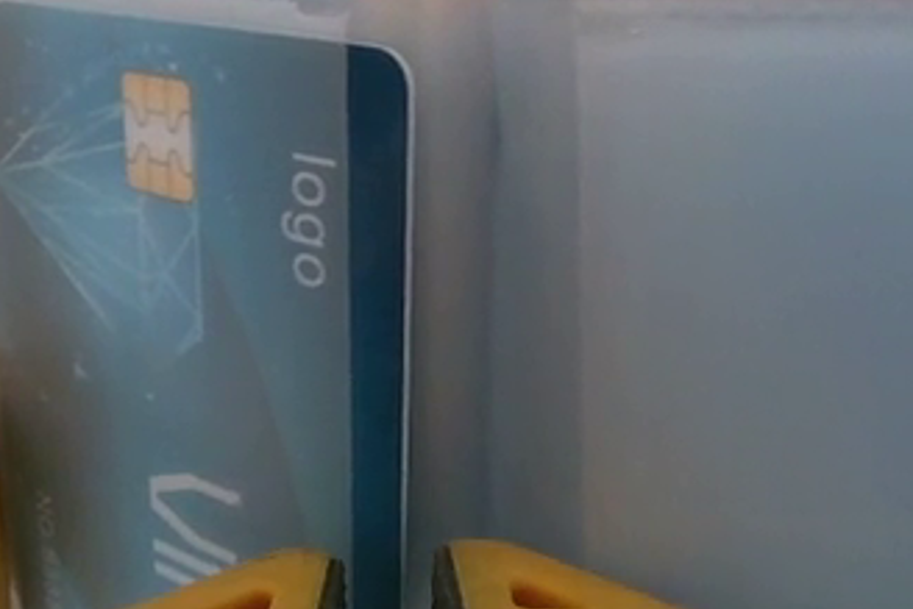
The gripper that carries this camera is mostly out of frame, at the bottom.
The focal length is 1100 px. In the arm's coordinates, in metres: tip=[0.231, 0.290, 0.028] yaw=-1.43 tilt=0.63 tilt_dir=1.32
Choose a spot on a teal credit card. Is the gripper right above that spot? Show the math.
Teal credit card: at (185, 287)
Spot straight below the gripper: (399, 593)
Error right in the picture ~ -0.022 m
Error up in the picture ~ 0.024 m
Picture right, in the arm's axes = (cos(yaw), sin(yaw)) = (cos(-1.43), sin(-1.43)) = (0.140, -0.990)
Picture up, in the arm's axes = (-sin(yaw), cos(yaw)) = (0.990, 0.140)
Move = error right * picture right + error up * picture up = -0.022 * (0.140, -0.990) + 0.024 * (0.990, 0.140) = (0.021, 0.025) m
Target = tip + move = (0.231, 0.290) + (0.021, 0.025) = (0.252, 0.315) m
Length of the move = sqrt(0.021**2 + 0.025**2) = 0.033 m
Lined up (within 0.02 m)? 0.033 >= 0.02, so no
